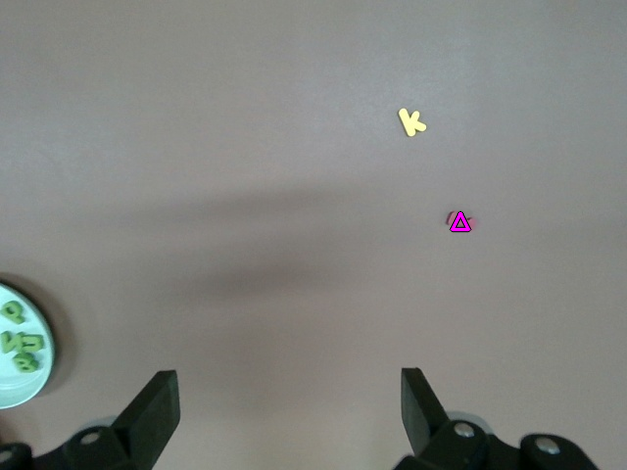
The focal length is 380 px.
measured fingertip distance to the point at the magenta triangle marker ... 362 mm.
